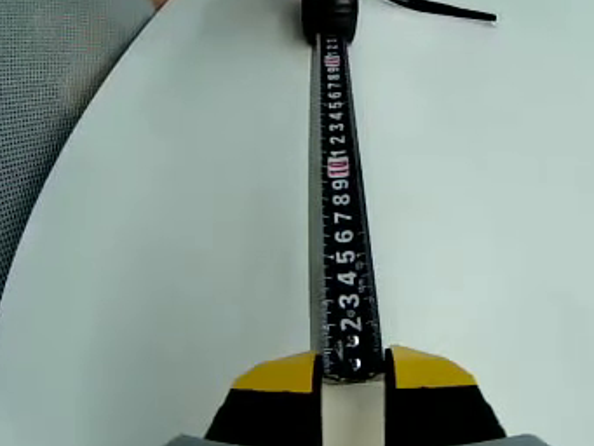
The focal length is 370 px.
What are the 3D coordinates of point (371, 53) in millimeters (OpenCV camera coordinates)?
(55, -130, 257)

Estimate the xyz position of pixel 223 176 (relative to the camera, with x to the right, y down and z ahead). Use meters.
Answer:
(-0.041, -0.025, 0.202)

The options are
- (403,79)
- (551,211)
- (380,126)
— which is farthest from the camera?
(403,79)

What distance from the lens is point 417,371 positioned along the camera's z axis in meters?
0.087

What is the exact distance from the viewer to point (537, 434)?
4.36 inches

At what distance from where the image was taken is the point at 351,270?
0.153 metres

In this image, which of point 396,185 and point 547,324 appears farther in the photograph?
point 396,185

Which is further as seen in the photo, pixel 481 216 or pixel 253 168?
pixel 253 168

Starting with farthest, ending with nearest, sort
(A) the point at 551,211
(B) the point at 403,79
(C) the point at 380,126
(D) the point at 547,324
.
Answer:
(B) the point at 403,79 → (C) the point at 380,126 → (A) the point at 551,211 → (D) the point at 547,324

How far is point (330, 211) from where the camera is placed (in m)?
0.172

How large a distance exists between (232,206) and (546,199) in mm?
172

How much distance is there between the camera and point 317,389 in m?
0.086

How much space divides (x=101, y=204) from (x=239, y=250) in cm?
9.6

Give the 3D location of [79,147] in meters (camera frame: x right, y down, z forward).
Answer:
(-0.162, -0.049, 0.233)

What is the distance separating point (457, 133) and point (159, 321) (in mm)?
195

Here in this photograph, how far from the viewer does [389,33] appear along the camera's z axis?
10.73 inches

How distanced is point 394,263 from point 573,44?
0.313 metres

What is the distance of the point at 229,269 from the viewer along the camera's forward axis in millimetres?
171

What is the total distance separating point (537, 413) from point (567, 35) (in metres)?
0.362

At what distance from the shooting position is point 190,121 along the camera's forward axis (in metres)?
0.231

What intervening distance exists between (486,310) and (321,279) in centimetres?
7.5

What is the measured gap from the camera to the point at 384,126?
21.2 centimetres
